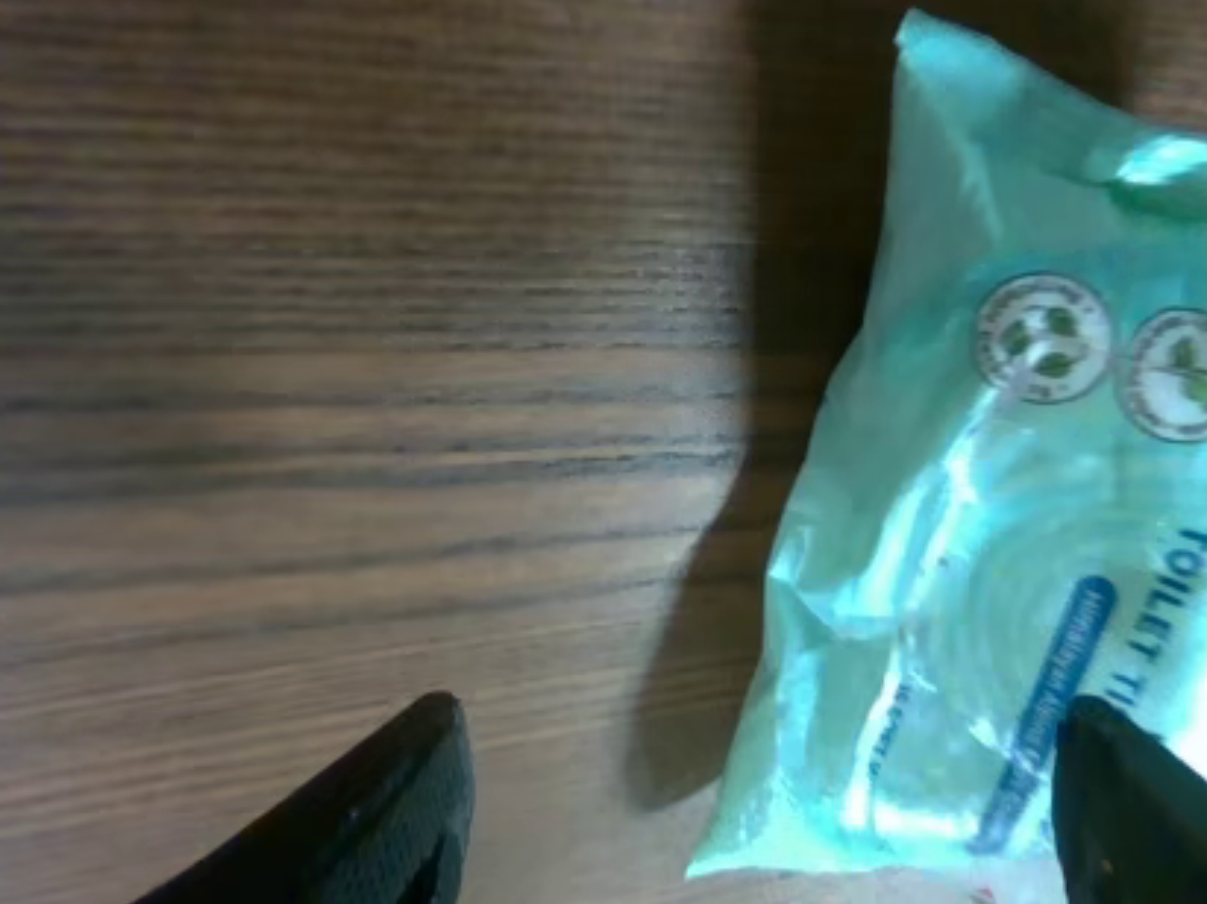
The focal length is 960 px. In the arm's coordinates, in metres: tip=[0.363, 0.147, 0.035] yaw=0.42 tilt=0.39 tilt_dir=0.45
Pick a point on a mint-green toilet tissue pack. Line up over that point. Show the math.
Mint-green toilet tissue pack: at (1173, 327)
Spot straight below the gripper: (630, 537)
Gap right in the picture ≈ 0.057 m
Gap up in the picture ≈ 0.034 m
Picture right, in the arm's axes = (cos(yaw), sin(yaw)) = (cos(0.42), sin(0.42)) = (0.913, 0.408)
Picture up, in the arm's axes = (-sin(yaw), cos(yaw)) = (-0.408, 0.913)
Move = gap right × picture right + gap up × picture up = 0.057 × (0.913, 0.408) + 0.034 × (-0.408, 0.913) = (0.038, 0.054) m
Goal = tip + move = (0.363, 0.147) + (0.038, 0.054) = (0.401, 0.201) m
Distance to move = √(0.038² + 0.054²) = 0.066 m
Lined up to begin with (within 0.02 m)? 0.066 ≥ 0.02, so no
